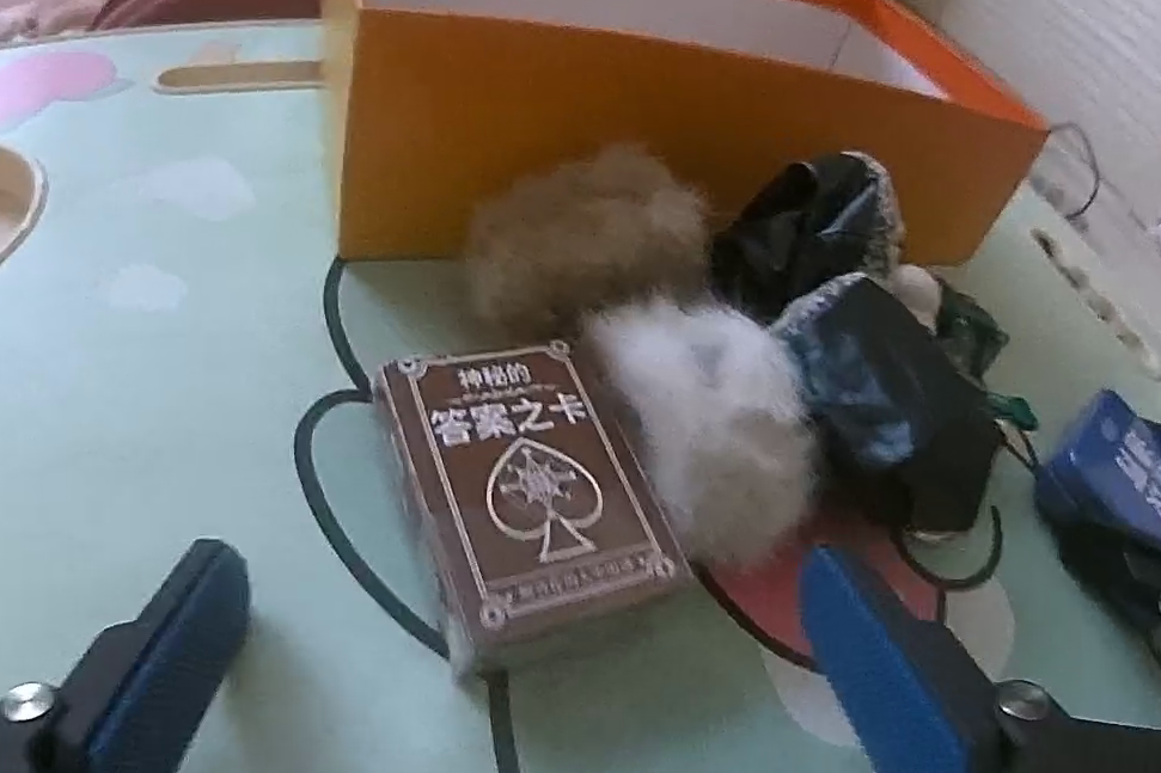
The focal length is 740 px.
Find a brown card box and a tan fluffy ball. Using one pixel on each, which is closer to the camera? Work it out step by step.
Brown card box: pixel (532, 500), depth ≈ 11.6 cm
Tan fluffy ball: pixel (586, 249), depth ≈ 14.2 cm
Depths: 11.6 < 14.2
Closer to the camera: brown card box
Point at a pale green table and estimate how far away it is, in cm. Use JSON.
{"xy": [48, 440], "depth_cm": 12.2}
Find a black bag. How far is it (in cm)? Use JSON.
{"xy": [885, 392], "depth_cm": 12.4}
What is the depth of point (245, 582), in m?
0.109
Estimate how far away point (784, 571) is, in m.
0.139
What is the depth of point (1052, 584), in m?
0.149
